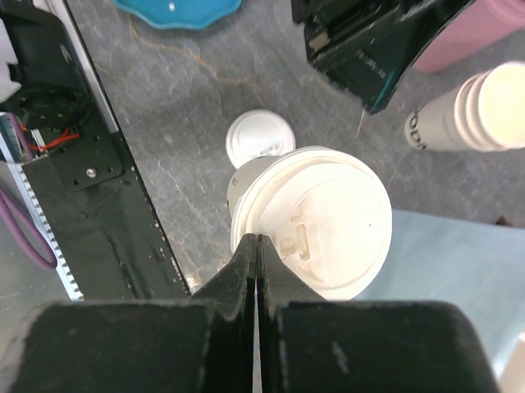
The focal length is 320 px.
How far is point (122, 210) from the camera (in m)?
0.392
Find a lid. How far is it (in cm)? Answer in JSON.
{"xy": [259, 134], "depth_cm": 40.6}
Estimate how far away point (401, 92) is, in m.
0.466
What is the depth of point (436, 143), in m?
0.417
